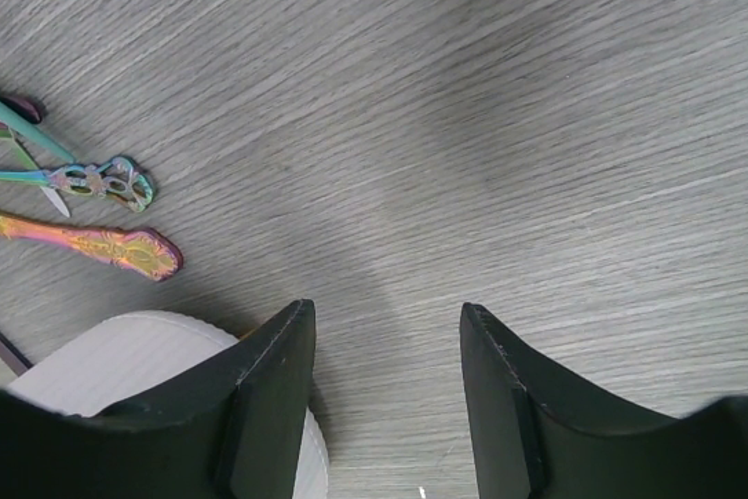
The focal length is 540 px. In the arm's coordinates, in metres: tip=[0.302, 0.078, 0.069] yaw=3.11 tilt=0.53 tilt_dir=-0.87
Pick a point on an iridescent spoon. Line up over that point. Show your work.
Iridescent spoon: pixel (142, 252)
Where the gripper would land: (443, 229)
Gap right in the image ≈ -0.141 m
Gap up in the image ≈ -0.035 m
Image right, in the arm's axes = (cos(yaw), sin(yaw)) = (cos(3.11), sin(3.11)) = (-1.000, 0.032)
Image up, in the arm's axes = (-sin(yaw), cos(yaw)) = (-0.032, -1.000)
Move = gap right × image right + gap up × image up = -0.141 × (-1.000, 0.032) + (-0.035) × (-0.032, -1.000) = (0.142, 0.030) m
New position = tip + move = (0.302, 0.078) + (0.142, 0.030) = (0.444, 0.108) m
Distance to move = √(0.142² + 0.030²) = 0.145 m
Lined up already (within 0.02 m)? 0.145 ≥ 0.02, so no
